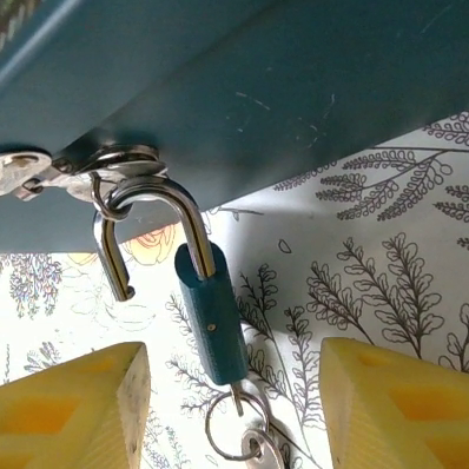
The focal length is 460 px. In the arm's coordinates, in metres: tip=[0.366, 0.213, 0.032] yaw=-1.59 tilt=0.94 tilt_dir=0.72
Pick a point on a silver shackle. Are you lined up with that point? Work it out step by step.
Silver shackle: pixel (158, 190)
Spot straight below the gripper: (290, 349)
Gap right in the picture ≈ 0.002 m
Gap up in the picture ≈ 0.032 m
Picture right, in the arm's axes = (cos(yaw), sin(yaw)) = (cos(-1.59), sin(-1.59)) = (-0.019, -1.000)
Picture up, in the arm's axes = (-sin(yaw), cos(yaw)) = (1.000, -0.019)
Move = gap right · picture right + gap up · picture up = 0.002 · (-0.019, -1.000) + 0.032 · (1.000, -0.019) = (0.032, -0.003) m
Target = tip + move = (0.366, 0.213) + (0.032, -0.003) = (0.398, 0.210) m
Length of the move = √(0.032² + (-0.003)²) = 0.032 m
Lined up (within 0.02 m)? 0.032 ≥ 0.02, so no
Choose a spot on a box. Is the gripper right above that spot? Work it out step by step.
Box: pixel (321, 58)
Spot straight below the gripper: (290, 349)
Gap right in the picture ≈ 0.036 m
Gap up in the picture ≈ 0.046 m
Picture right, in the arm's axes = (cos(yaw), sin(yaw)) = (cos(-1.59), sin(-1.59)) = (-0.019, -1.000)
Picture up, in the arm's axes = (-sin(yaw), cos(yaw)) = (1.000, -0.019)
Move = gap right · picture right + gap up · picture up = 0.036 · (-0.019, -1.000) + 0.046 · (1.000, -0.019) = (0.045, -0.037) m
Target = tip + move = (0.366, 0.213) + (0.045, -0.037) = (0.411, 0.176) m
Length of the move = √(0.045² + (-0.037)²) = 0.058 m
Lined up (within 0.02 m)? 0.058 ≥ 0.02, so no
